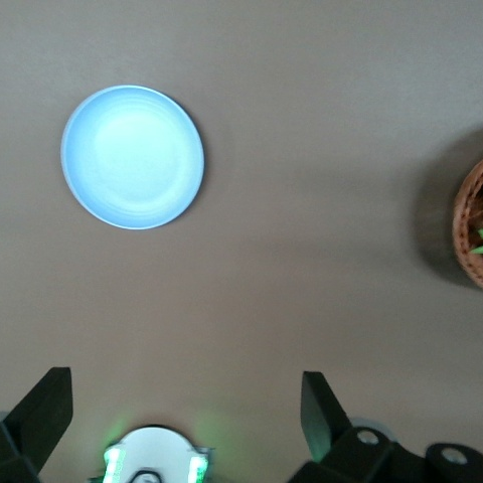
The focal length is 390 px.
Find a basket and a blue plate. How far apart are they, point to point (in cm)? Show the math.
Basket: at (473, 211), depth ≈ 53.2 cm
Blue plate: at (131, 148), depth ≈ 56.1 cm
Difference across the image ≈ 48.5 cm
Depth difference = 56.1 − 53.2 = 2.9 cm
Straight-line distance = √(difference across the image² + depth difference²) = √(48.5² + 2.9²) = 48.6 cm
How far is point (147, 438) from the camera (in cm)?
70.7
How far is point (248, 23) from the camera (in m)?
0.509
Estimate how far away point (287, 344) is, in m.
0.652
